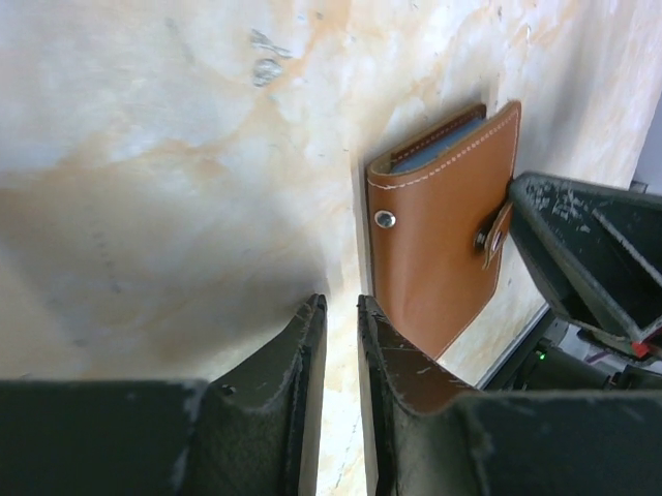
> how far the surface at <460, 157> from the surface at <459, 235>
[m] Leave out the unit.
0.037
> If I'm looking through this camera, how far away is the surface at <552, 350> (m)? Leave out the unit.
0.378
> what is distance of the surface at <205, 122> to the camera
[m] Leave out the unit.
0.099
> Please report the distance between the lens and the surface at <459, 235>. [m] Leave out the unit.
0.176
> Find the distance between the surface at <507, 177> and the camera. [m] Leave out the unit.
0.187
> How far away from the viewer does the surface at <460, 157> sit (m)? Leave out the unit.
0.150
